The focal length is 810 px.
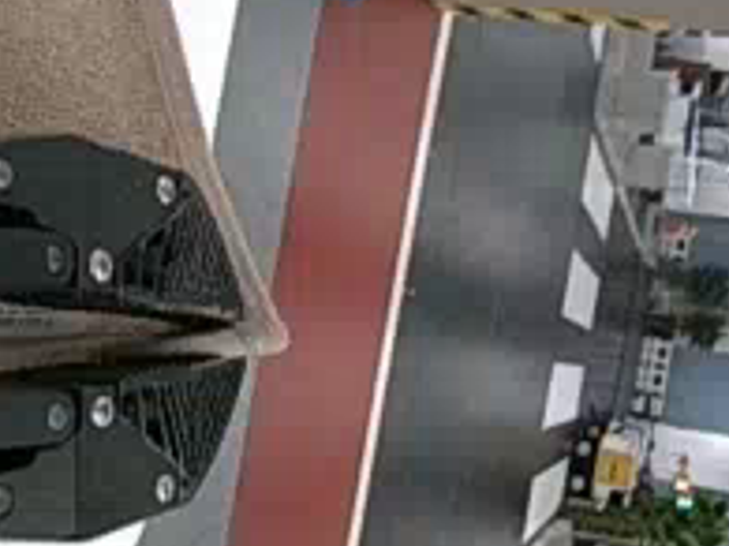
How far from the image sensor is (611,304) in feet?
30.610

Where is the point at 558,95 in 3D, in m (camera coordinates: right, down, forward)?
(1.245, -1.135, 5.137)

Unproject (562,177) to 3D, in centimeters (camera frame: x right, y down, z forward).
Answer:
(139.1, -67.1, 560.2)

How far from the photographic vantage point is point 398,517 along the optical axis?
341.4cm

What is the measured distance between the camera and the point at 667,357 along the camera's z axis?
46.051 ft

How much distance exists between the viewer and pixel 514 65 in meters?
4.115

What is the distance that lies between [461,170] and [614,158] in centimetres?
436.6

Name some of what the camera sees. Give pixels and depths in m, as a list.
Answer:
- towel (13, 16): 0.324 m

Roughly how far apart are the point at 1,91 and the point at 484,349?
13.487 ft

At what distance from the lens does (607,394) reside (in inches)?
413.46

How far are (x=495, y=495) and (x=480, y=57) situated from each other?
2840 millimetres

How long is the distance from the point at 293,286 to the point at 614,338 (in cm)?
847.7

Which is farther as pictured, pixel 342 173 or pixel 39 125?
pixel 342 173

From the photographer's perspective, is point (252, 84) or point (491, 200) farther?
point (491, 200)

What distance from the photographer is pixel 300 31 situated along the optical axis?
217.2 centimetres

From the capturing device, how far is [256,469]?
2.295 m

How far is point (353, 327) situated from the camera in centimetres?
276.0

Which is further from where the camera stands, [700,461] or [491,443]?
[700,461]
